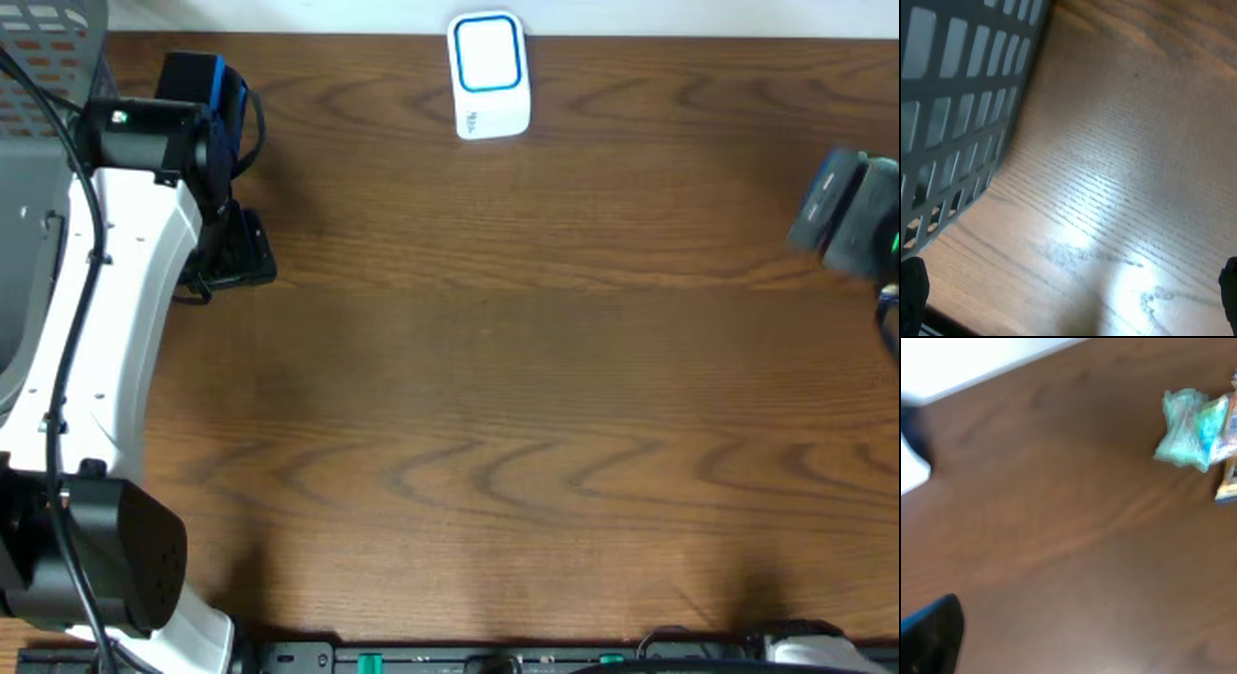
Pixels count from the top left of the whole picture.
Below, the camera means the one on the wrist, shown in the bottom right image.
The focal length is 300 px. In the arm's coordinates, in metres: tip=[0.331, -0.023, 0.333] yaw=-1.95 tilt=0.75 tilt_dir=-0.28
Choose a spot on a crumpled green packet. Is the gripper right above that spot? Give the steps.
Crumpled green packet: at (1188, 427)
Where the gripper would land: (1130, 607)
Gap right in the image ~ 0.091 m
Gap up in the image ~ 0.253 m
Image right, in the arm's axes = (cos(yaw), sin(yaw)) = (cos(-1.95), sin(-1.95)) = (-0.370, -0.929)
Image up, in the arm's axes = (-sin(yaw), cos(yaw)) = (0.929, -0.370)
Move = gap right * image right + gap up * image up = 0.091 * (-0.370, -0.929) + 0.253 * (0.929, -0.370) = (0.201, -0.178) m
New position = tip + move = (0.331, -0.023) + (0.201, -0.178) = (0.532, -0.201) m
Distance to move = sqrt(0.201**2 + (-0.178)**2) = 0.268 m
Lined up (within 0.02 m)? 0.268 >= 0.02, so no
